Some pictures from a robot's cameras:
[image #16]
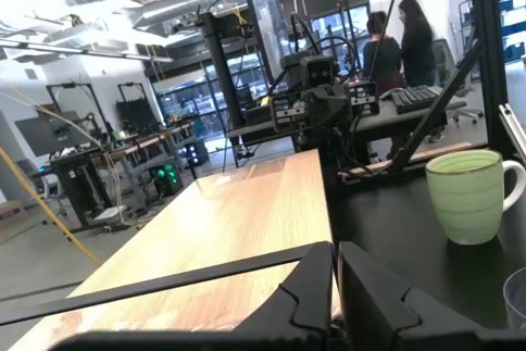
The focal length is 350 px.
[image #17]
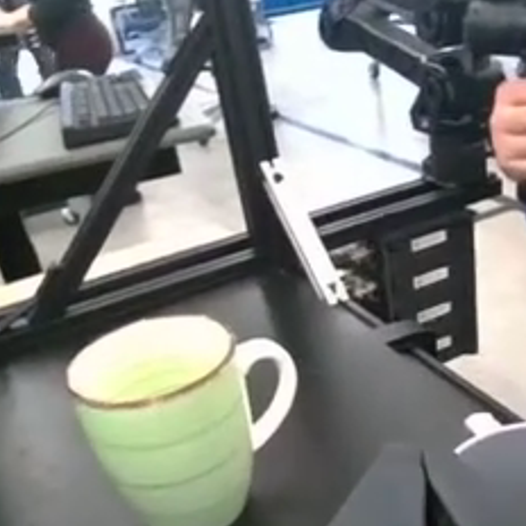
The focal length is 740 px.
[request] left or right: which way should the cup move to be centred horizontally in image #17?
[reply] Right
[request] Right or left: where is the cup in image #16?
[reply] Right
